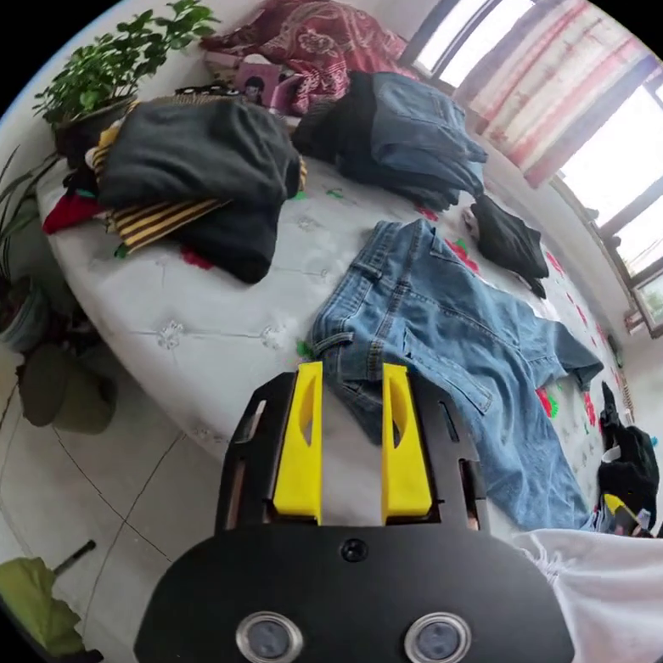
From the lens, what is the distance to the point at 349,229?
1.406 ft

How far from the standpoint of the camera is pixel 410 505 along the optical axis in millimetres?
53

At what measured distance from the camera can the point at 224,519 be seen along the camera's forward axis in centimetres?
5.3

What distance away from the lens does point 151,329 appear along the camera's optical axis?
234 mm

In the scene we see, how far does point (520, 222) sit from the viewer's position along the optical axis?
0.588 m

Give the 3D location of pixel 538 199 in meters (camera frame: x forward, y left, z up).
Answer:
(1.098, -1.345, 0.967)

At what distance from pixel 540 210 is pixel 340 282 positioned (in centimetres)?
179.2

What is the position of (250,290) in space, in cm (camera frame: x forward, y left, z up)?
(29.9, 10.5, 5.4)

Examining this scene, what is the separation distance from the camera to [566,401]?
0.430m

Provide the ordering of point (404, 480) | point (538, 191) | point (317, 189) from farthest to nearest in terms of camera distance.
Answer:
point (538, 191) → point (317, 189) → point (404, 480)

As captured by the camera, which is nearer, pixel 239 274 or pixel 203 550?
pixel 203 550

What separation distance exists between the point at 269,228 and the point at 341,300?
0.155 meters

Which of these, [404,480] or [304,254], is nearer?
[404,480]

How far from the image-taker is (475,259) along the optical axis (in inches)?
22.14

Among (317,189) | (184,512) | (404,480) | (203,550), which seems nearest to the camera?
(203,550)

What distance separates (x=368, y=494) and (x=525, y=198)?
1.933 metres

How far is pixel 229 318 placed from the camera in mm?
270

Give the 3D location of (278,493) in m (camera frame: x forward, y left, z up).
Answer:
(0.060, 0.017, -0.047)

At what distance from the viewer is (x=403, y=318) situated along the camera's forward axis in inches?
13.13

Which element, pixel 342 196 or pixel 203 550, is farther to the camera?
pixel 342 196

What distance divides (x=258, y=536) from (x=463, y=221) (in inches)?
34.62

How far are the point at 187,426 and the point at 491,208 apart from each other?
0.862 meters

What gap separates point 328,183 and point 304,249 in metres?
0.250
